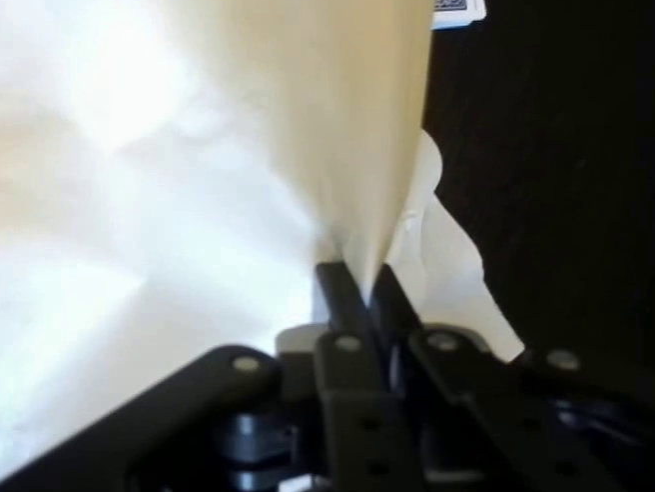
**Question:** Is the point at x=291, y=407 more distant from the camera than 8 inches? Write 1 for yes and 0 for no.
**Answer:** 0

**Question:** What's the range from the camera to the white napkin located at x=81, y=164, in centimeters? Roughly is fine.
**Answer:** approximately 16 centimeters

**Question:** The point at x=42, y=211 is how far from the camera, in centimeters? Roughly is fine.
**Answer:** approximately 16 centimeters

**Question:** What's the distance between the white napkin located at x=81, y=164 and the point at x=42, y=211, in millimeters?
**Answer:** approximately 14 millimeters

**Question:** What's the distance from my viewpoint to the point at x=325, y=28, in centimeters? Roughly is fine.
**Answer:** approximately 17 centimeters

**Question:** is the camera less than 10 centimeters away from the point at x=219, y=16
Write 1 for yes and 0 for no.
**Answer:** 0

